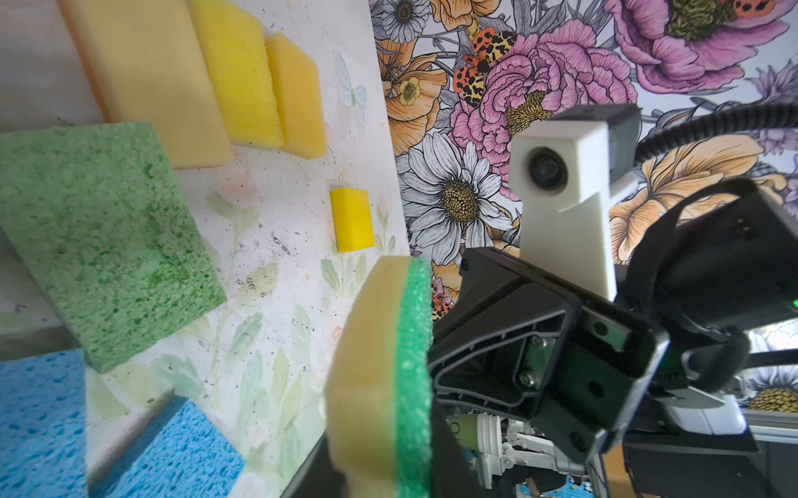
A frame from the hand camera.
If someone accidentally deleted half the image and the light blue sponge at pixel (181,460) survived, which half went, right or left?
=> right
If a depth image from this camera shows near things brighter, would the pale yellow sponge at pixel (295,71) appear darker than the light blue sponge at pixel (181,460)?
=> yes
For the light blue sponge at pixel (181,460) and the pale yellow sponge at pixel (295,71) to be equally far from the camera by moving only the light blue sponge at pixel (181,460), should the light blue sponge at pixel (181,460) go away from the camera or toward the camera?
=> away from the camera
